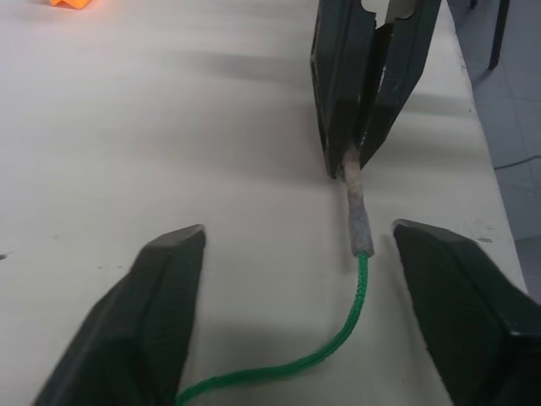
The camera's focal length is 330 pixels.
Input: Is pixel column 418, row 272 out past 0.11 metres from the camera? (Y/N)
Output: N
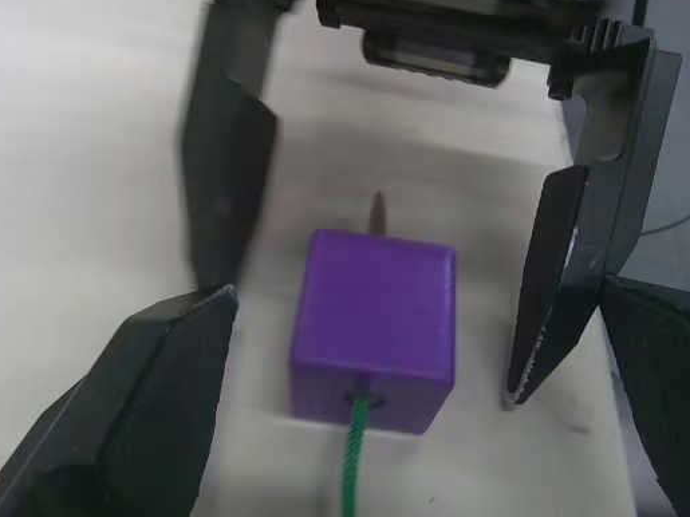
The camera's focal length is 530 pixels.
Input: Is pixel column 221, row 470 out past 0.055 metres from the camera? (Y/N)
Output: Y
